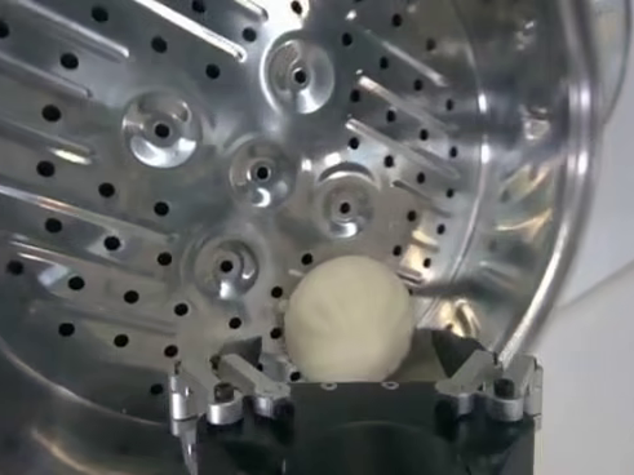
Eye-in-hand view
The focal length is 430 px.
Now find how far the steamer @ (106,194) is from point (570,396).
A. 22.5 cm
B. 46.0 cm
B
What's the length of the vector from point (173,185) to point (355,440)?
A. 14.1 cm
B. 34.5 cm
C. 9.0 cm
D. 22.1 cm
A
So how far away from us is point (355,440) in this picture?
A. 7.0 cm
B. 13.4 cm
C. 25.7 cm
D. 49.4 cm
B
